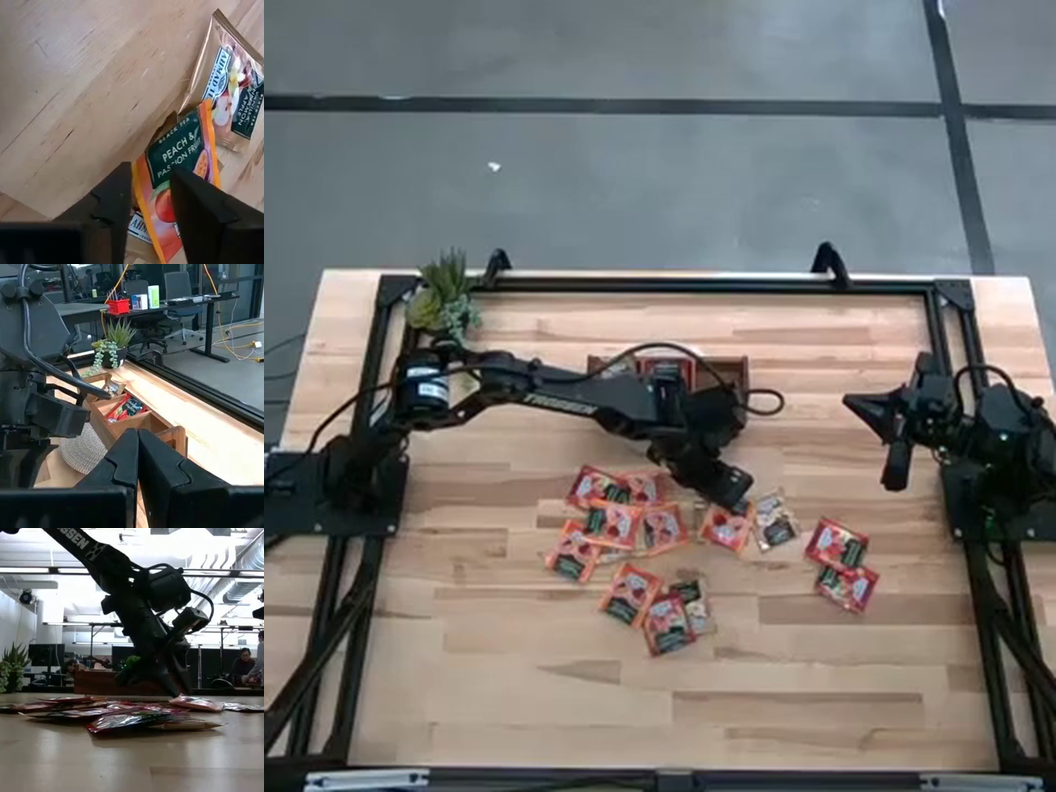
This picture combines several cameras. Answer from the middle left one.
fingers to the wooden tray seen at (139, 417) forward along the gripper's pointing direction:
8.7 in.
